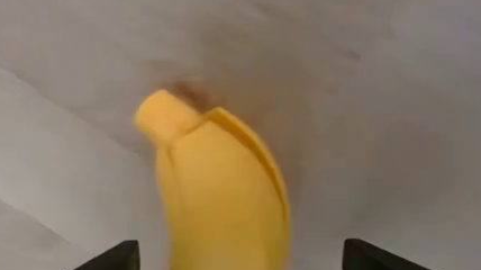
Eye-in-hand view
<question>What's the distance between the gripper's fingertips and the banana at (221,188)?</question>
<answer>30 millimetres.</answer>
